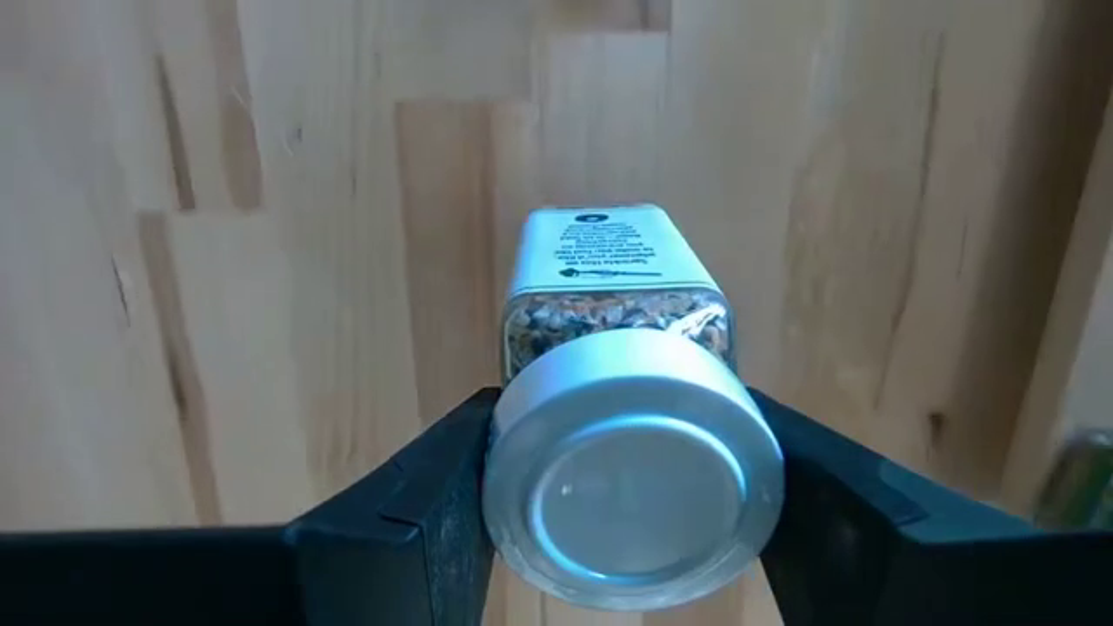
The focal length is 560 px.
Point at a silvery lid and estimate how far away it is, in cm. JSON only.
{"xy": [635, 480], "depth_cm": 8.0}
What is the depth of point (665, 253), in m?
0.120
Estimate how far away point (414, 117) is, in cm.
17.7
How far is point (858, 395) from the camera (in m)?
0.214
